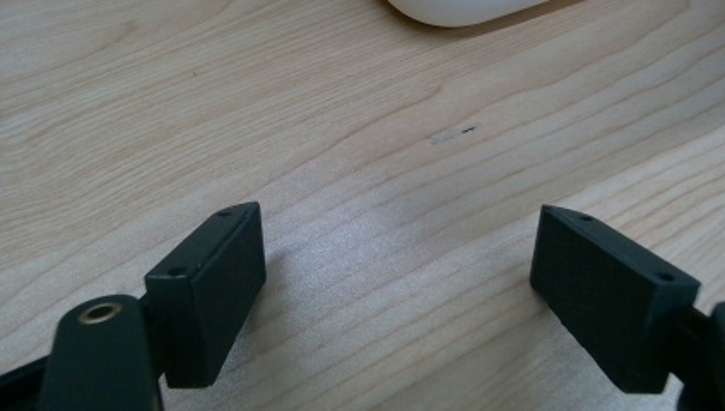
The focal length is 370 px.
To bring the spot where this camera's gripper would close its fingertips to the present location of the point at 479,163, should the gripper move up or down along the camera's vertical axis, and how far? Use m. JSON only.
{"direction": "up", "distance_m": 0.020}

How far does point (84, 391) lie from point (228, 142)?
0.302 feet

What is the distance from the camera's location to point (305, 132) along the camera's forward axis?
0.128m

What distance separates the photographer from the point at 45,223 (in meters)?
0.110

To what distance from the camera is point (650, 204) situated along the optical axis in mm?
115

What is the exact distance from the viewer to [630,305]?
0.062 meters

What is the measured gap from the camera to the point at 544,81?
14.0cm

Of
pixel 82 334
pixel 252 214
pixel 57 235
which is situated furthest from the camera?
pixel 57 235

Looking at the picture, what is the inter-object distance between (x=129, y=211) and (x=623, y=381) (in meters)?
0.129

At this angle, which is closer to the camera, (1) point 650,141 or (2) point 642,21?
(1) point 650,141

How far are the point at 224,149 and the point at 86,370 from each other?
8.7cm

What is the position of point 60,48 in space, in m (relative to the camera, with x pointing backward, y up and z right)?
(-0.147, 0.062, -0.120)

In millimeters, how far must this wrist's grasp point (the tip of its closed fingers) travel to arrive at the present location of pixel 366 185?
16

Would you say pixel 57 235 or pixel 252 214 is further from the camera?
pixel 57 235

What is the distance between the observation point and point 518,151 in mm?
124

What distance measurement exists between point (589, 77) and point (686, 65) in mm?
41

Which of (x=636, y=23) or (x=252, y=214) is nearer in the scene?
(x=252, y=214)

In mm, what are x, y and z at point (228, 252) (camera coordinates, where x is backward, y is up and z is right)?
(-73, -9, -26)

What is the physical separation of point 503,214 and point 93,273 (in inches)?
4.73

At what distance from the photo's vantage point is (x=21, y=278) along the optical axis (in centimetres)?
10.2

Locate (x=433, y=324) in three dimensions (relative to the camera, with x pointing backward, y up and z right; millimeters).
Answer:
(-97, -31, 19)

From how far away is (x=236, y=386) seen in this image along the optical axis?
0.090 meters

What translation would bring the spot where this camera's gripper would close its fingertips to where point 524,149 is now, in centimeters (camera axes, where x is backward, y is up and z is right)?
(-1.2, 2.5, 4.4)

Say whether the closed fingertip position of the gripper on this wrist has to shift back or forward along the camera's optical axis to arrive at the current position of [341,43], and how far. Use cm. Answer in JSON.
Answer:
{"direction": "forward", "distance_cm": 3.7}

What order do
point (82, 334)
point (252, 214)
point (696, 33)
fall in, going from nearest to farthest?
point (82, 334) → point (252, 214) → point (696, 33)

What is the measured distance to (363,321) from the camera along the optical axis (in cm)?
9.8

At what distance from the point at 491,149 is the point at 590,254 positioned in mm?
61
